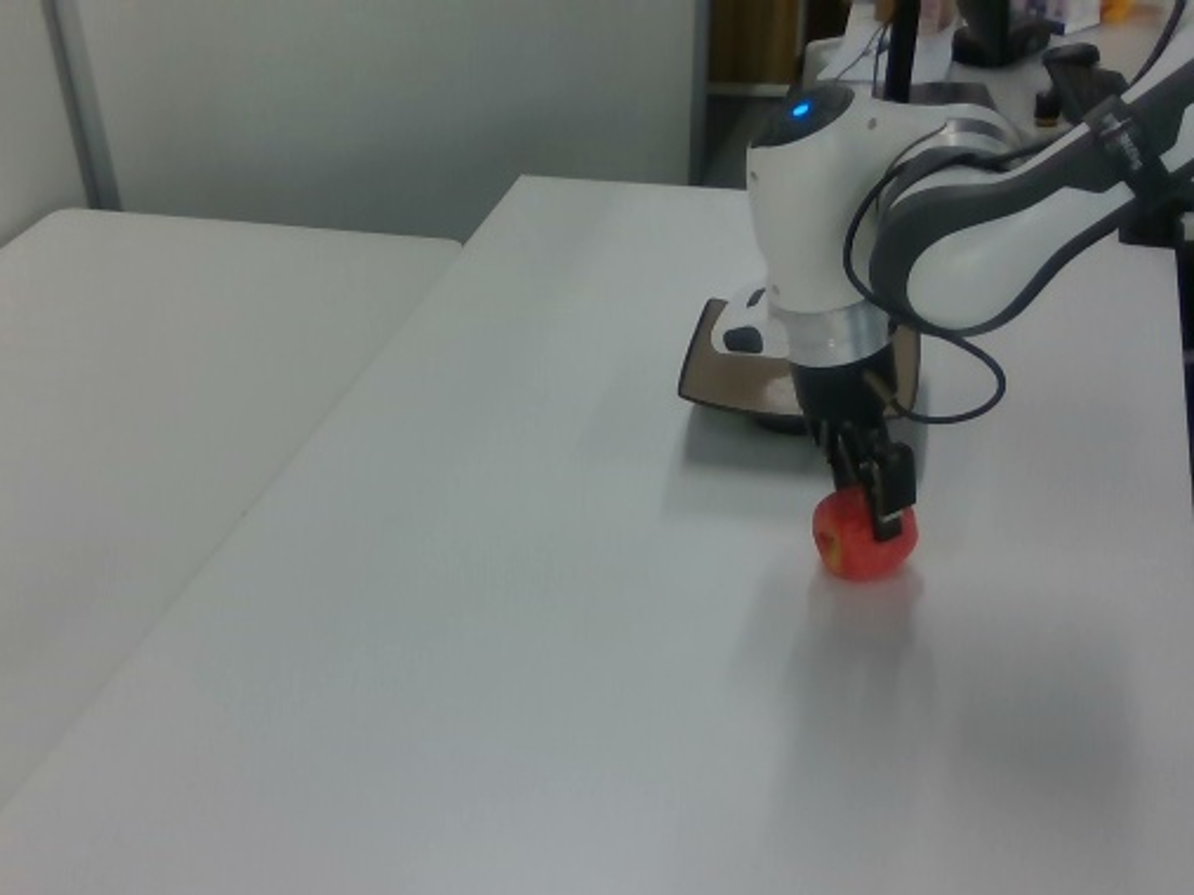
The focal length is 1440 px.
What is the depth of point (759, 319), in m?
1.039
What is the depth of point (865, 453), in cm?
108.2
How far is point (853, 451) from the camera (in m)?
1.093
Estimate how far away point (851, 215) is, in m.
0.954
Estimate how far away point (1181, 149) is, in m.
0.817
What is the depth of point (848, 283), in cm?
98.6
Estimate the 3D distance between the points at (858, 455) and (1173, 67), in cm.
36.3
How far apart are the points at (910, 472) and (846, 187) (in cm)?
23.0
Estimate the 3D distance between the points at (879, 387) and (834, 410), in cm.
3.5
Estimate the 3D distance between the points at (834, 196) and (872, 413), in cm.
18.4
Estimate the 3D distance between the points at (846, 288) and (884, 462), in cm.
13.9
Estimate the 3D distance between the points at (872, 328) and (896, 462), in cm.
10.5
